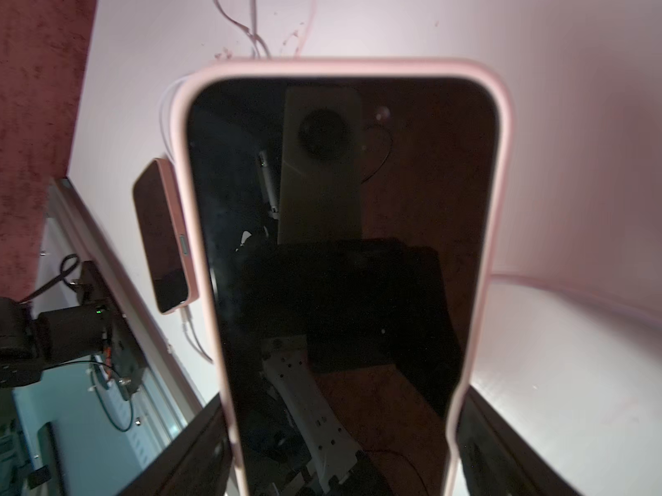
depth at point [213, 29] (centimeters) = 25.6
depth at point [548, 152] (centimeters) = 12.6
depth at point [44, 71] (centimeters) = 43.9
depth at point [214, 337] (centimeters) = 7.5
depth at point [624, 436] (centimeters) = 11.4
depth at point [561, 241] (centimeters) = 12.5
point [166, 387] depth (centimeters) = 33.1
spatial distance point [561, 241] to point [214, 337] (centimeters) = 14.8
